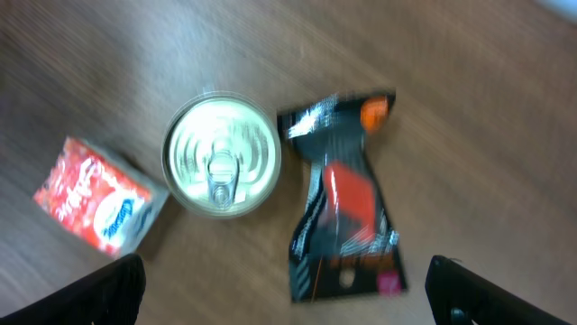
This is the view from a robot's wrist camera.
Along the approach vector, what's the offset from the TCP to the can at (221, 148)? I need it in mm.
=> 96
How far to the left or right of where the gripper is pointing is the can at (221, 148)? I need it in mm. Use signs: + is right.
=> -40
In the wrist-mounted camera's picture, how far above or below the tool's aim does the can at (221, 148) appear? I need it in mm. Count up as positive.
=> +4
